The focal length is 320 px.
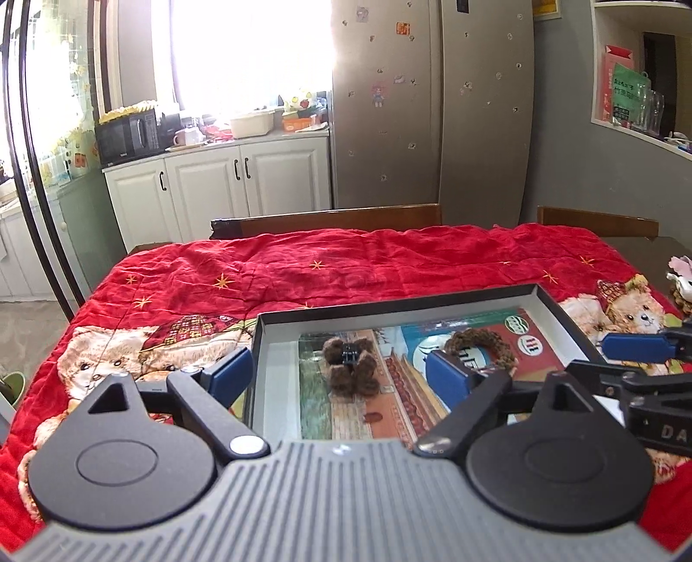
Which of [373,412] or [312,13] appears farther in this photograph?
[312,13]

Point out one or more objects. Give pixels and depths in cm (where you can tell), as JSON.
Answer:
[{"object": "brown fuzzy hair clip", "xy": [349, 367], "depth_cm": 25.7}, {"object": "red quilt", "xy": [346, 268], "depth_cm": 43.9}, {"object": "brown braided ring", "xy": [480, 347]}, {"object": "shallow black tray", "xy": [389, 305], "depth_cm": 32.4}]

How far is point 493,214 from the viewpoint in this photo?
140.2 cm

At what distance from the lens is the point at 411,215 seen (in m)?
0.610

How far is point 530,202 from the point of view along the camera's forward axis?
1.402 meters

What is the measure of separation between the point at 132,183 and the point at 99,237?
45.2cm

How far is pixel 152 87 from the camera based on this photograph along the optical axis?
1565 millimetres

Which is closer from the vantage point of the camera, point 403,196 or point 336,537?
point 336,537

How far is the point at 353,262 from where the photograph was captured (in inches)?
17.89

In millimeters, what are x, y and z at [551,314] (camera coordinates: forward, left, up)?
(308, -237, -45)

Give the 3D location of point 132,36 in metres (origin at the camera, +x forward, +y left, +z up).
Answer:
(1.331, 1.398, 1.582)

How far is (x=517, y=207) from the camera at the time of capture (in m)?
1.397

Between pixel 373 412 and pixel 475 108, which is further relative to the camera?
pixel 475 108

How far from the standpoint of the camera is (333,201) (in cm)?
171.2

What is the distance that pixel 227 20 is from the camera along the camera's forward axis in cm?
149.5

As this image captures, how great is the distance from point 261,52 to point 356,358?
208.6cm

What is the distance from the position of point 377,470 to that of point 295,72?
6.968 ft

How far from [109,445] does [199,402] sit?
0.030 m
